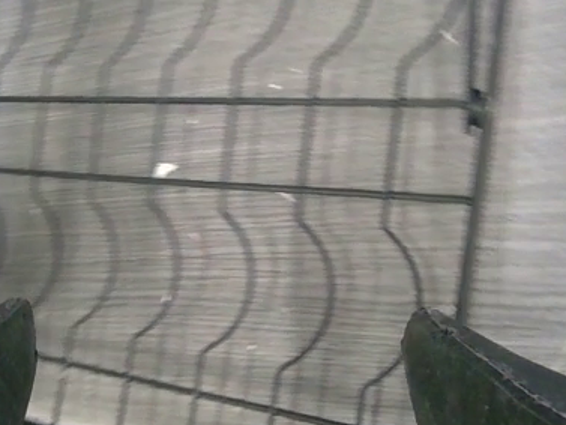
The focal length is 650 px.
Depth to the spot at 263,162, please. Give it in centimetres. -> Depth: 29.8 centimetres.
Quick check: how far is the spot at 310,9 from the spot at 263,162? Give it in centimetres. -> They're about 7.1 centimetres apart.
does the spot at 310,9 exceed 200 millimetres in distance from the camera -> yes
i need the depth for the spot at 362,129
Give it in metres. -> Maybe 0.280 metres.
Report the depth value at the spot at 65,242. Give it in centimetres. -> Maybe 33.2 centimetres.
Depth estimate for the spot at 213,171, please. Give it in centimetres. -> Depth: 30.7 centimetres.
